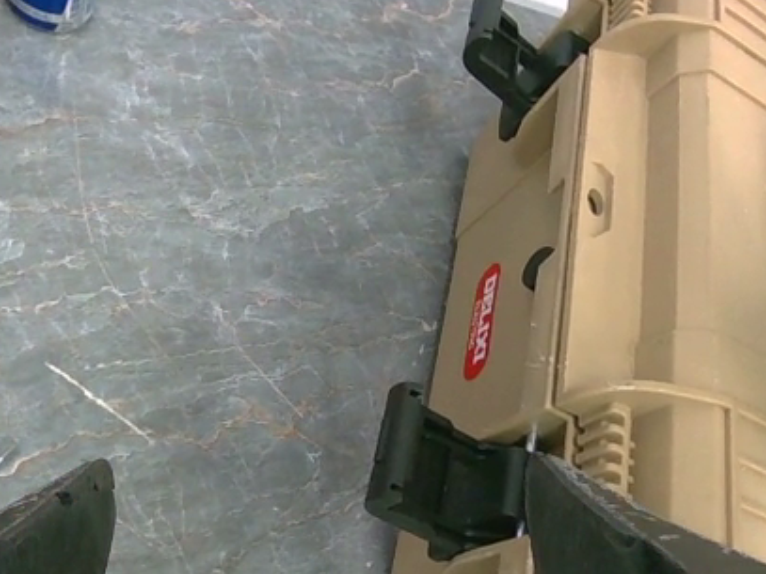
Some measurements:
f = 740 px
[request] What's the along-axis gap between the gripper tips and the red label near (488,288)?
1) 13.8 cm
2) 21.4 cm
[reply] 2) 21.4 cm
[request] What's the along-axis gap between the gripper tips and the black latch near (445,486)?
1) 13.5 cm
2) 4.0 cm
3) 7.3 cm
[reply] 3) 7.3 cm
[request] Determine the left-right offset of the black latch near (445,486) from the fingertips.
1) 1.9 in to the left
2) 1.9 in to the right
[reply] 2) 1.9 in to the right
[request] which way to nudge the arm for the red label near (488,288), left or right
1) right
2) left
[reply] 1) right
